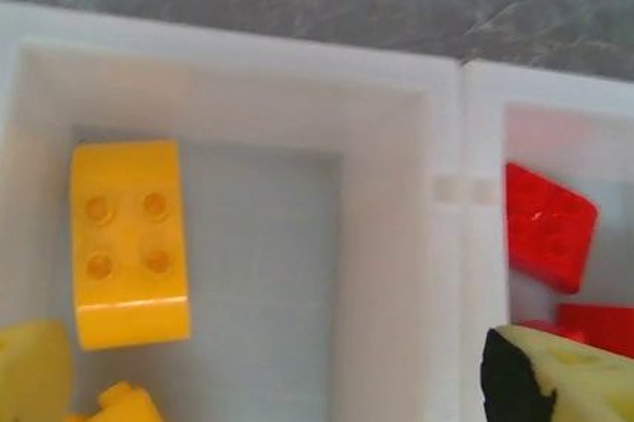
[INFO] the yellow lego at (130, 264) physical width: 3.1 centimeters.
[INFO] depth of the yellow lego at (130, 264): 16.4 centimeters.
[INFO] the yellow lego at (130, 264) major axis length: 5.9 centimeters.
